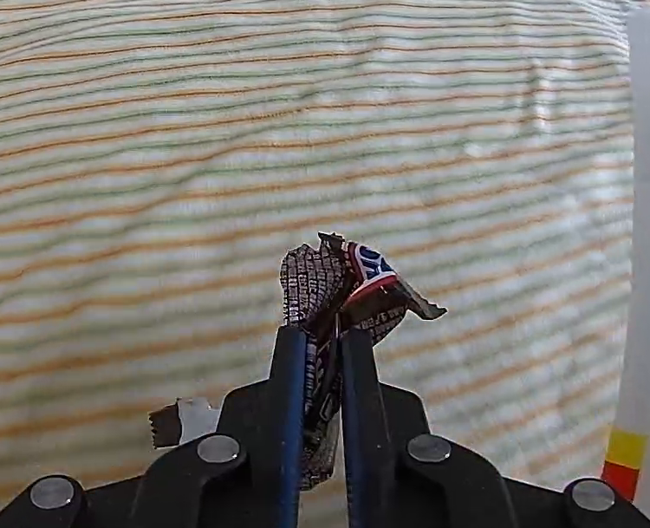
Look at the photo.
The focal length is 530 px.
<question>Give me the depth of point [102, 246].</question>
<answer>171 mm</answer>
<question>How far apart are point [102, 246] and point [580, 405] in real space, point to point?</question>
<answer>177 mm</answer>
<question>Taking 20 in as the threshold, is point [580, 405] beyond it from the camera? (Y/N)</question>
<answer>N</answer>
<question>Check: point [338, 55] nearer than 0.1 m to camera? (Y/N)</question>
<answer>N</answer>
